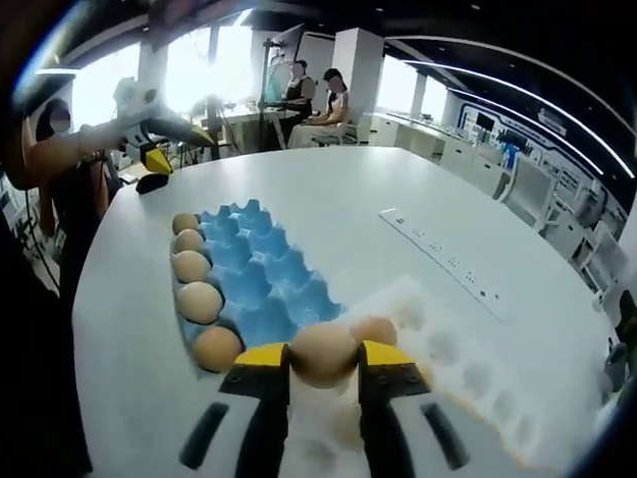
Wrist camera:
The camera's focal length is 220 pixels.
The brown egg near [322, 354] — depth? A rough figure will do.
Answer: 0.1 m
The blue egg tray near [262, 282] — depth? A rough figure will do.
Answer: 0.2 m
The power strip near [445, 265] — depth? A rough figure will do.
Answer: 0.3 m
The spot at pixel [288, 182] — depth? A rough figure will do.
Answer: 0.5 m
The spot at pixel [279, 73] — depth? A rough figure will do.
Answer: 1.3 m
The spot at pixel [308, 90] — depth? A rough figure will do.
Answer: 2.1 m
